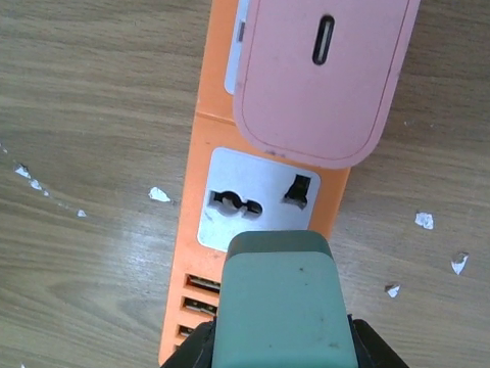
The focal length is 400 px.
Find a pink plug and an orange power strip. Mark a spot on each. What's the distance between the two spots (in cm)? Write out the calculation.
Pink plug: at (327, 55), depth ≈ 6.7 cm
Orange power strip: at (190, 265), depth ≈ 13.5 cm
Difference in the image plane ≈ 5.9 cm
Depth difference = 13.5 - 6.7 = 6.8 cm
Straight-line distance = sqrt(difference in the image plane^2 + depth difference^2) = sqrt(5.9^2 + 6.8^2) = 9.0 cm
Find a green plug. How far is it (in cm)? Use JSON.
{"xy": [282, 337], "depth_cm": 7.0}
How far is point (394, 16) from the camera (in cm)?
6.3
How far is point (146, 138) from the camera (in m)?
0.156
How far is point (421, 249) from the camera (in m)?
0.152
